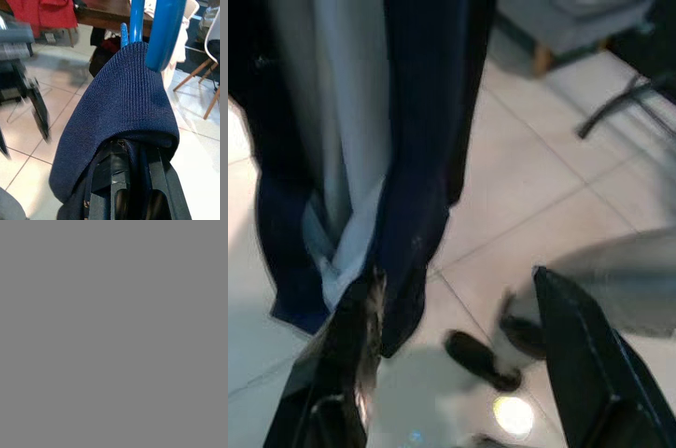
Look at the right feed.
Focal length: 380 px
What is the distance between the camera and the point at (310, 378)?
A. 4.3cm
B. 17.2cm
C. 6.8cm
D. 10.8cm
C

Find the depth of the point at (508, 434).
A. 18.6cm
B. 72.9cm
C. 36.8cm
B

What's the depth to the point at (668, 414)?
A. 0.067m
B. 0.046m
A

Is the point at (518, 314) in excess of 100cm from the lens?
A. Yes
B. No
B

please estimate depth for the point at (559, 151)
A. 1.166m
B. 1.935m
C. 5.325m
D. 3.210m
A

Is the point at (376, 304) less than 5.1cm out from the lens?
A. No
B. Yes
A

